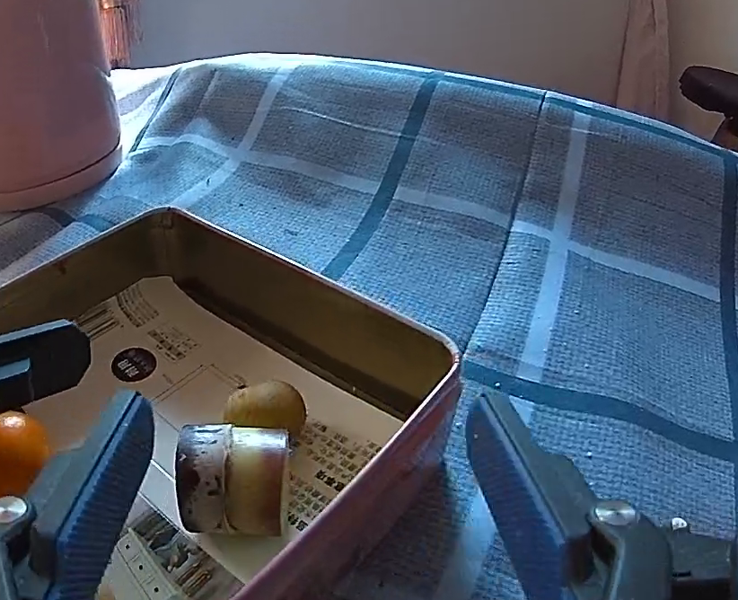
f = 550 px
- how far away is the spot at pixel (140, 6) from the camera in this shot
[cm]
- Approx. 88.6cm.
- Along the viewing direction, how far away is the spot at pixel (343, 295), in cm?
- Approx. 18.3cm.
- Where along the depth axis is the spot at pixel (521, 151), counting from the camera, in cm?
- Approx. 31.5cm.
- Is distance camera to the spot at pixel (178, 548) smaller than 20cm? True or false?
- True.
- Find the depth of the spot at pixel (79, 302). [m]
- Approx. 0.207m.
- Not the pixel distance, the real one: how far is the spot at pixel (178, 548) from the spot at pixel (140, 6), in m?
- Approx. 1.046m.
